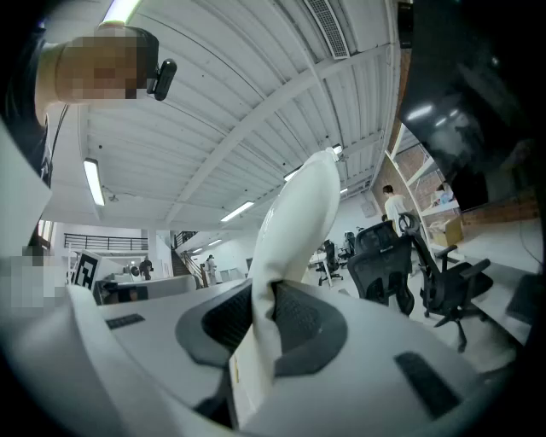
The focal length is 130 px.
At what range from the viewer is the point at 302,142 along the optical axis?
2.146m

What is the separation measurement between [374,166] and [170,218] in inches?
253.77

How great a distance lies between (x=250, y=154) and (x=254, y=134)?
421 mm

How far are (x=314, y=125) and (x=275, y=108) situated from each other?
0.930 metres

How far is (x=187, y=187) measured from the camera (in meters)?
2.280

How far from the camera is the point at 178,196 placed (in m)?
2.531

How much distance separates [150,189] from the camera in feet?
6.582

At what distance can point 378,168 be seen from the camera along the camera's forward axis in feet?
9.742

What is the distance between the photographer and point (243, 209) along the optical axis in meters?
3.172

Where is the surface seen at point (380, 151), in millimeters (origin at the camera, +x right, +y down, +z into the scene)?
(2706, -1586, 2285)

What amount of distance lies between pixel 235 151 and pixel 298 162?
54.71 inches

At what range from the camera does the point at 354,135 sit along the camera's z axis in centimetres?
211.5

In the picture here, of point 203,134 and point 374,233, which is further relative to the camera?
point 203,134

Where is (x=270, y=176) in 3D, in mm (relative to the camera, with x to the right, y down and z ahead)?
(77, -966, 2903)

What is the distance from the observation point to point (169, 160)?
5.393 feet

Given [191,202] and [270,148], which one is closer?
[270,148]

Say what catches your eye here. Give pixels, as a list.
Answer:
- cushion (294, 230)

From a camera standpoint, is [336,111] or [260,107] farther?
[336,111]
